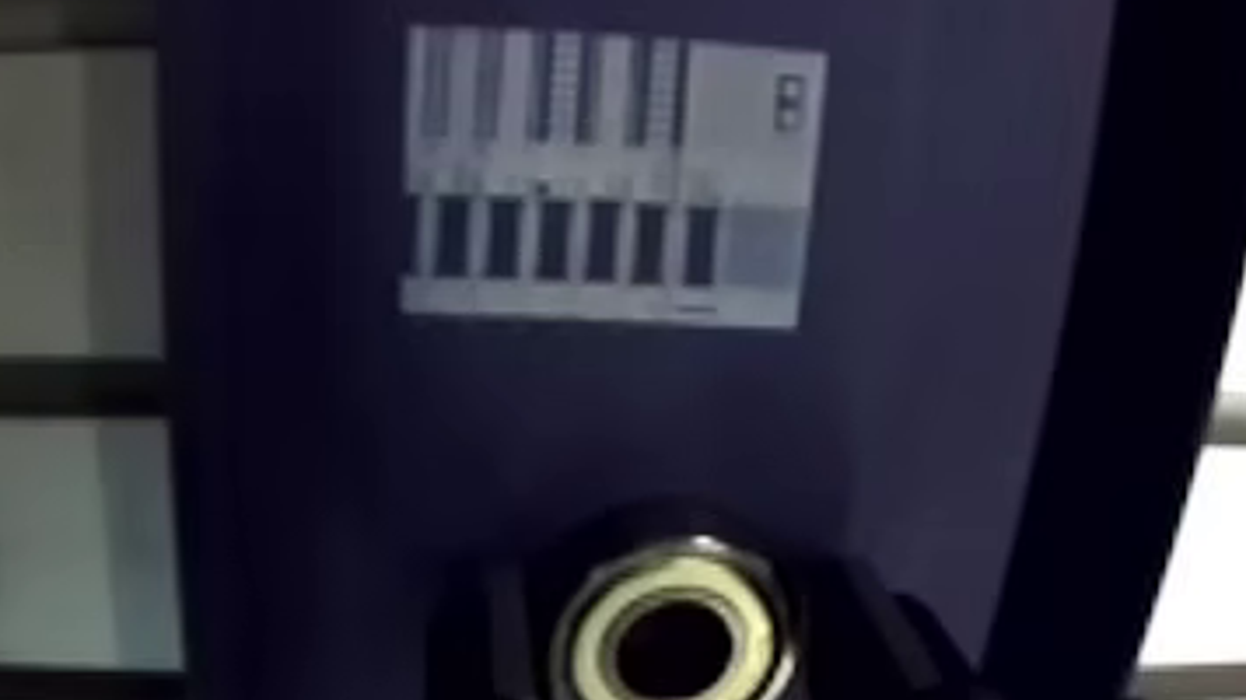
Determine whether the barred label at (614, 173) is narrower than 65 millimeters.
yes

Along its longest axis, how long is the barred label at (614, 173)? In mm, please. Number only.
50

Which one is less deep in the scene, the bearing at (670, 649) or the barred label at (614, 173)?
barred label

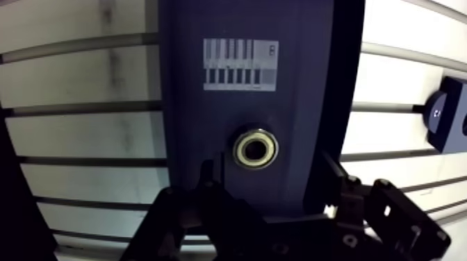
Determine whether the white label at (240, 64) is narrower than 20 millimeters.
no

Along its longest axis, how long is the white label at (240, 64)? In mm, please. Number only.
51

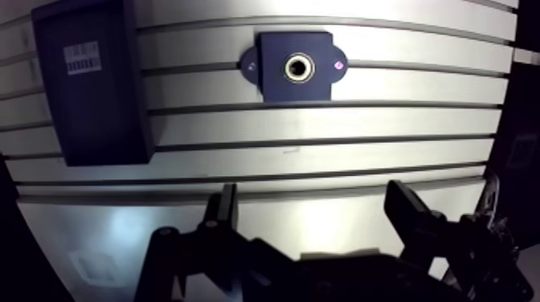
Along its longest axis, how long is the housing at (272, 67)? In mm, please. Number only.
119

